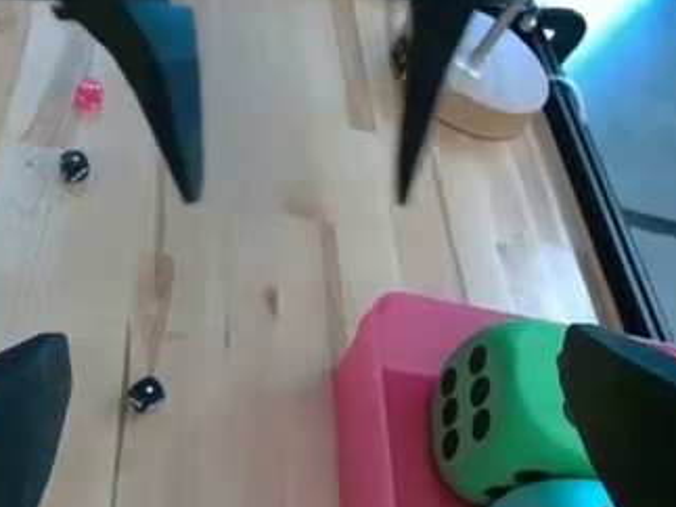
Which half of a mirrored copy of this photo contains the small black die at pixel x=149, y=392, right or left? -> Right.
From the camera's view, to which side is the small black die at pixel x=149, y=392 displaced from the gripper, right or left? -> Left.
